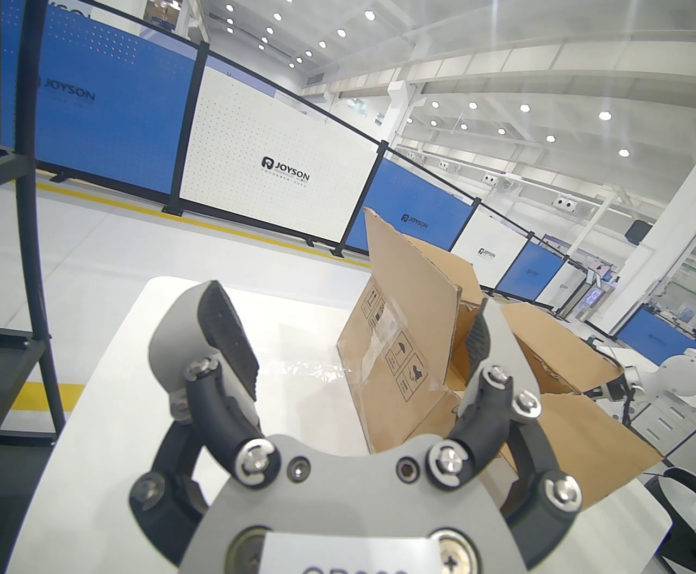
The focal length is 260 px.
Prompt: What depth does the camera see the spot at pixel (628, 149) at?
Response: It's roughly 5.04 m from the lens.

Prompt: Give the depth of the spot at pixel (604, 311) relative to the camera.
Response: Depth: 5.07 m.

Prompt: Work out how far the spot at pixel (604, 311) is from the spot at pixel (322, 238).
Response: About 6.06 m.

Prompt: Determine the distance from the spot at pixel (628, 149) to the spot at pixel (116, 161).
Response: Looks like 8.58 m.

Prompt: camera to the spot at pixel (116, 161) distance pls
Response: About 1.67 m from the camera.

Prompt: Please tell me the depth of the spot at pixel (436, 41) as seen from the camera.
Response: Somewhere near 5.71 m.

